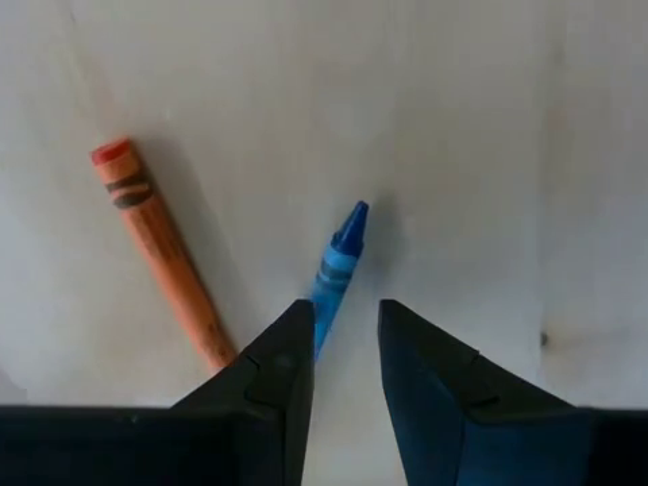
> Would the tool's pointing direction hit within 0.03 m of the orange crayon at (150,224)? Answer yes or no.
No.
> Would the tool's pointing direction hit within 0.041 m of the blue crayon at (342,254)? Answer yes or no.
Yes.
